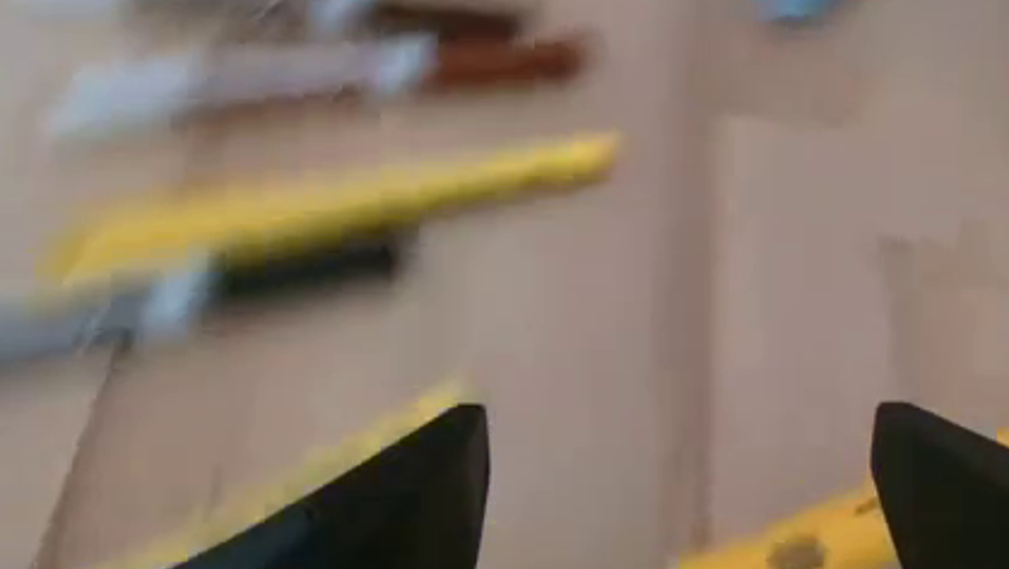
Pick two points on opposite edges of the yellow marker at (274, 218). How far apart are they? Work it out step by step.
Physical span: about 13.3 cm
Edges: (58, 251), (609, 168)
Span in pixels = sqrt((609 - 58)^2 + (251 - 168)^2) = 557 px
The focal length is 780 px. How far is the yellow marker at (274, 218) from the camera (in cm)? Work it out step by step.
Depth = focal length * physical span / span in pixels = 780 * 13.3 / 557 = 18.6 cm
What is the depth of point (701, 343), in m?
0.19
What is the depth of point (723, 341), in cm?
19.5
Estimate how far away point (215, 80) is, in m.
0.21
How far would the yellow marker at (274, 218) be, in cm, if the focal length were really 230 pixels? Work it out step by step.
Depth = focal length * physical span / span in pixels = 230 * 13.3 / 557 = 5.5 cm
